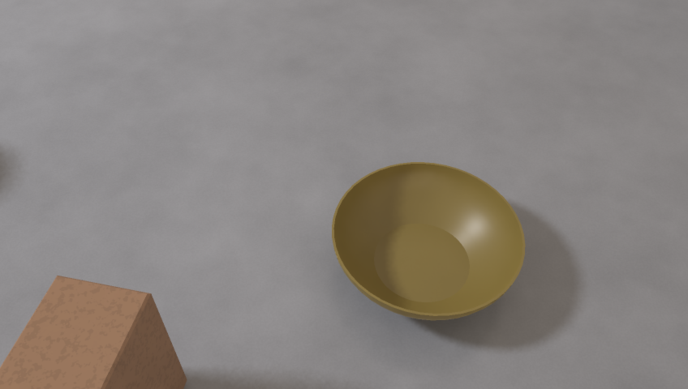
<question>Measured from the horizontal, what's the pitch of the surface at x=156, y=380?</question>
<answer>90 deg</answer>
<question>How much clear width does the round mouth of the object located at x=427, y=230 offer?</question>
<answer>0.082 m</answer>
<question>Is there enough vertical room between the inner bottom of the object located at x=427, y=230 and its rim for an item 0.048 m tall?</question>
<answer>no</answer>
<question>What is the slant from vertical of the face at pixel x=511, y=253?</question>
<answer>32 deg</answer>
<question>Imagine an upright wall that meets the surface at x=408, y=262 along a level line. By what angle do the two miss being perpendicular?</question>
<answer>0 deg</answer>
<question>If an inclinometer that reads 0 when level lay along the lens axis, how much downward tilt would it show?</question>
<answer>49 deg</answer>
